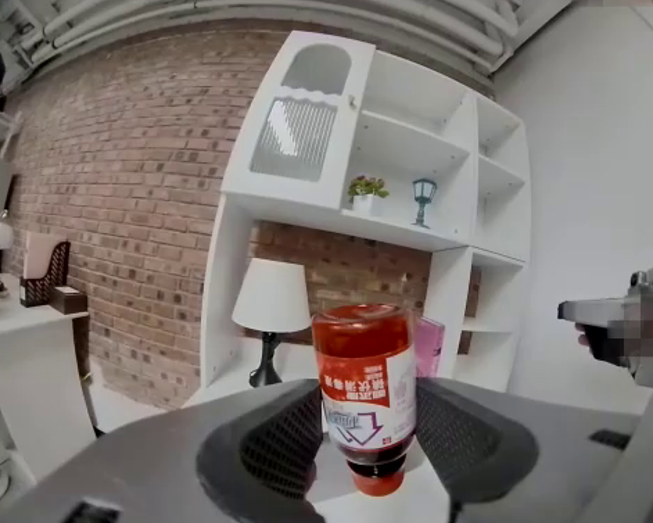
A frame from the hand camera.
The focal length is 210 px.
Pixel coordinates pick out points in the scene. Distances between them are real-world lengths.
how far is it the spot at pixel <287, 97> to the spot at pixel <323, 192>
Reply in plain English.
Roughly 320 mm in a straight line.

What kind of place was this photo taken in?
It is an indoor room with white furniture and a brick wall.

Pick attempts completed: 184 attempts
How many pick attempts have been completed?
184 pick attempts have been completed.

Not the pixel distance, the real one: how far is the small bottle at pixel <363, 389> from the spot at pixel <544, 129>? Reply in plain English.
That's roughly 1370 mm.

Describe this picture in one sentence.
A gripper with black fingers holds an upside-down bottle with a red and white label in front of a white shelving unit, with a white-shaded lamp, a small potted plant and a brick wall behind it.

